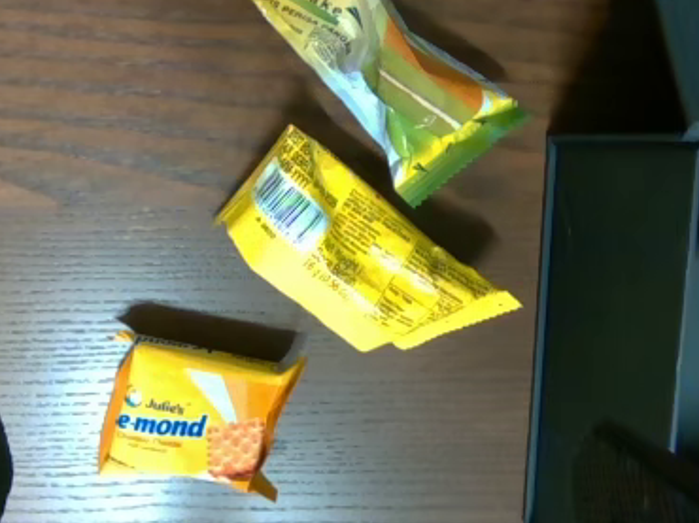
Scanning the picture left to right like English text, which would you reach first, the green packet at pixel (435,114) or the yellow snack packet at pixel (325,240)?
the yellow snack packet
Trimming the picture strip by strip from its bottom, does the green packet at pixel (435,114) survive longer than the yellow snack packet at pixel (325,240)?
yes
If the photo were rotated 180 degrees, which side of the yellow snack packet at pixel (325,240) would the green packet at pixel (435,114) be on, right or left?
left
